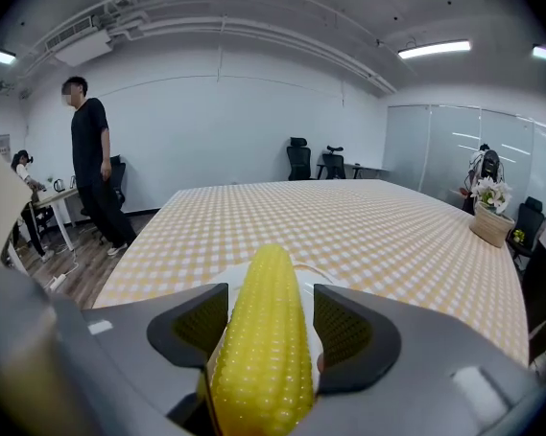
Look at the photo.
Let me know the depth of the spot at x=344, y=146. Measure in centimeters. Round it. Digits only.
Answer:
270
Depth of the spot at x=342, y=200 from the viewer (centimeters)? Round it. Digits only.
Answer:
43
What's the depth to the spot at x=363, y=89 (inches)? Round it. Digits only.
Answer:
90
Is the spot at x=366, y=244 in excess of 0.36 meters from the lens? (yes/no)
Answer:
no
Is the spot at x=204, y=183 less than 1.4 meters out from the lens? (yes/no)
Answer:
no
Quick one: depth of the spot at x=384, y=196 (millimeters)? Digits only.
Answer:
496
